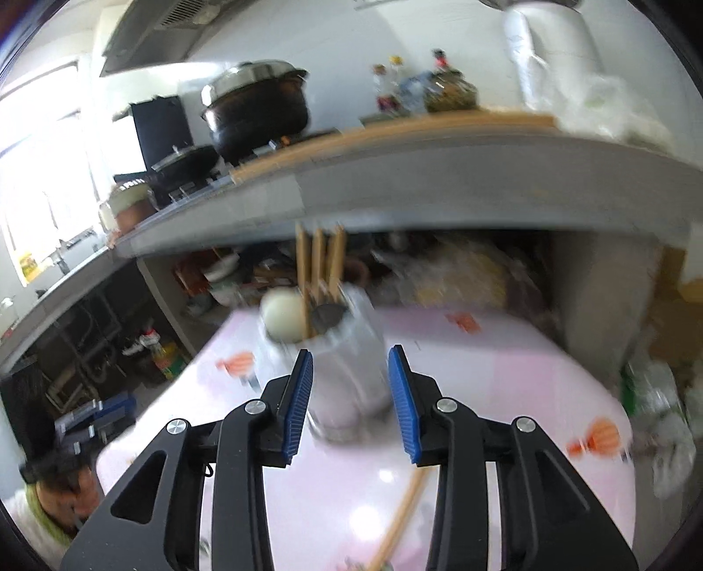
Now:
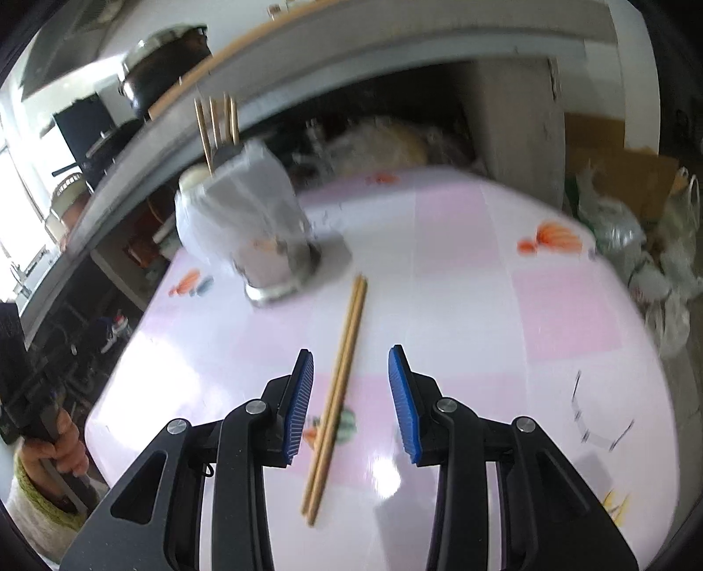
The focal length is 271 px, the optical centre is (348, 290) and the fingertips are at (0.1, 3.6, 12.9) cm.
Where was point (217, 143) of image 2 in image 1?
[319, 297]
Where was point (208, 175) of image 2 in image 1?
[302, 327]
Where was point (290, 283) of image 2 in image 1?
[357, 433]
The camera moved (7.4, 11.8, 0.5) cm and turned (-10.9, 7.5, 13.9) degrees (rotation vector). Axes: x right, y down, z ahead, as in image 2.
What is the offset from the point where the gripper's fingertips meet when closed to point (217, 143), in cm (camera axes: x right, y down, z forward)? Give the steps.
Same point in image 1: (319, 297)
Lens distortion: too large to triangulate
Depth ≈ 22.4 cm
Right of the camera ≈ -13.4 cm
Down from the camera ≈ -15.0 cm
Offset = (right, down, depth) - fingertips = (-13.4, -15.0, 22.4) - (0.1, 3.6, 12.9) = (-13.5, -18.6, 9.5) cm
Would closing now pinch that exact spot? no
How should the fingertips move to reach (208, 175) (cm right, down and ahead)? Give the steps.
Same point in image 1: (302, 327)
Lens distortion: too large to triangulate
Depth ≈ 25.8 cm
Right of the camera ≈ -15.8 cm
Down from the camera ≈ -13.0 cm
Offset = (right, down, depth) - fingertips = (-15.8, -13.0, 25.8) - (0.1, 3.6, 12.9) = (-15.9, -16.6, 12.9) cm
Would closing now pinch that exact spot? no
